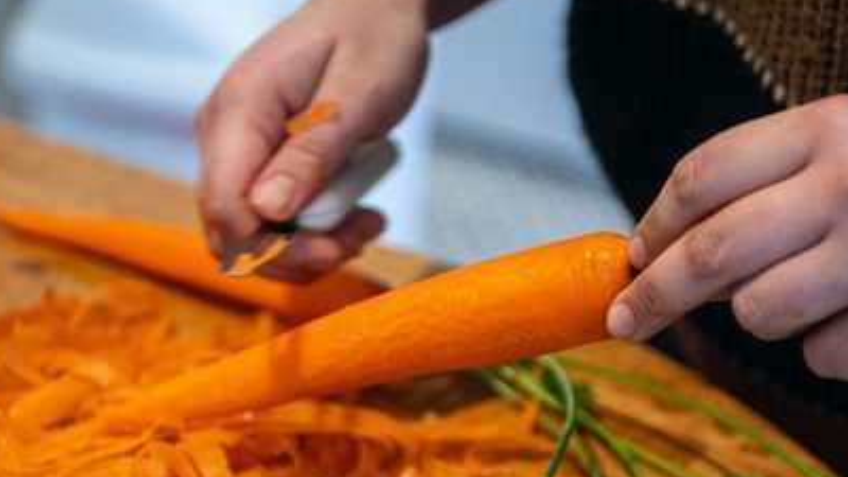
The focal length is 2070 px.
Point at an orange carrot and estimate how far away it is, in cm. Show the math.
Pixel: (416, 331)
Opposite edges: (140, 408), (628, 272)
Apparent span = √((628 − 140)² + (408 − 272)²) = 507 px
Actual span ≈ 16.5 cm
Depth = focal length × actual span / apparent span = 2070 × 16.5 / 507 = 67.4 cm
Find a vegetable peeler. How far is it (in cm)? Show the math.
Pixel: (316, 208)
Opposite edges: (225, 274), (397, 147)
Apparent span = √((397 − 225)² + (274 − 147)²) = 214 px
Actual span ≈ 7.5 cm
Depth = focal length × actual span / apparent span = 2070 × 7.5 / 214 = 72.5 cm
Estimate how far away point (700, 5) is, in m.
0.725
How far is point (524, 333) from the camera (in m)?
0.657
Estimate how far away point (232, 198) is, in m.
0.708
